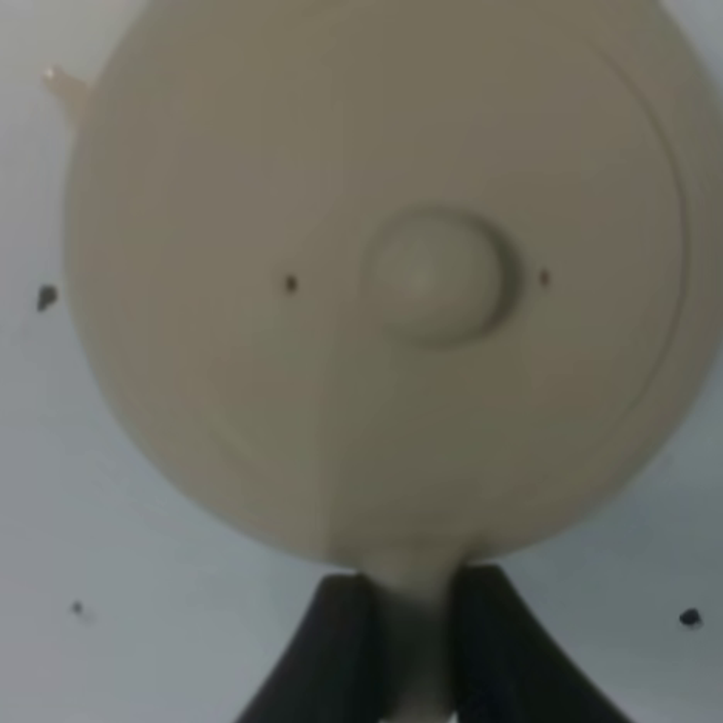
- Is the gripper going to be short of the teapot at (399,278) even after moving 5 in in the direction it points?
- Nope.
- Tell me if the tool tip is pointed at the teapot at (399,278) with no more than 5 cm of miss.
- Yep.
